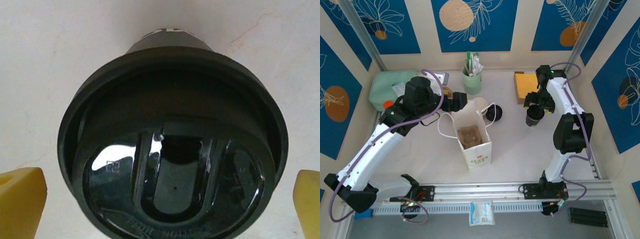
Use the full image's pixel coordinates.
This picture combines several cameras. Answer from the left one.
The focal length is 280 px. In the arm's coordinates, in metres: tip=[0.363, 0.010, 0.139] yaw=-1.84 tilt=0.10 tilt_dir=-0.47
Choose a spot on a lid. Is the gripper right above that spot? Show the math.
Lid: pixel (172, 169)
Where the gripper would land: (170, 182)
Error right in the image ≈ 0.000 m
Error up in the image ≈ 0.007 m
Image right, in the arm's axes = (cos(yaw), sin(yaw)) = (cos(-1.84), sin(-1.84)) = (-0.266, -0.964)
Image up, in the arm's axes = (-sin(yaw), cos(yaw)) = (0.964, -0.266)
Move = error right × image right + error up × image up = 0.000 × (-0.266, -0.964) + 0.007 × (0.964, -0.266) = (0.007, -0.002) m
Goal = tip + move = (0.363, 0.010) + (0.007, -0.002) = (0.370, 0.008) m
Distance to move = √(0.007² + (-0.002)²) = 0.007 m
Lined up (within 0.02 m)? 0.007 < 0.02, so yes
